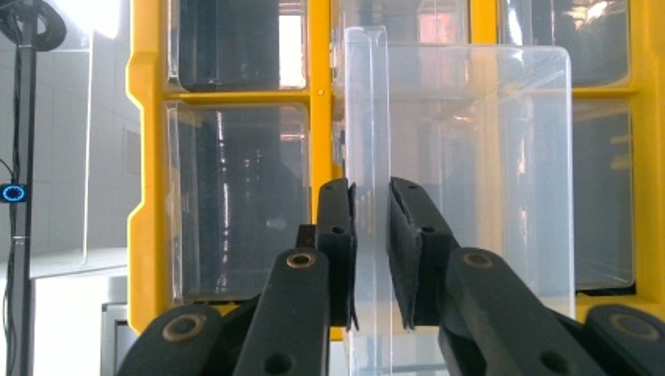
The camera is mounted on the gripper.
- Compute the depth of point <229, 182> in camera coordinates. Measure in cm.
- 20.0 centimetres
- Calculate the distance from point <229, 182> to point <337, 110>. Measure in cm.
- 7.6 centimetres
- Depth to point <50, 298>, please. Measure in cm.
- 137.7 centimetres
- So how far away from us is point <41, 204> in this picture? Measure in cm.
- 157.1 centimetres
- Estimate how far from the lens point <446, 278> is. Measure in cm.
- 7.6 centimetres
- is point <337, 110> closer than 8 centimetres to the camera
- No
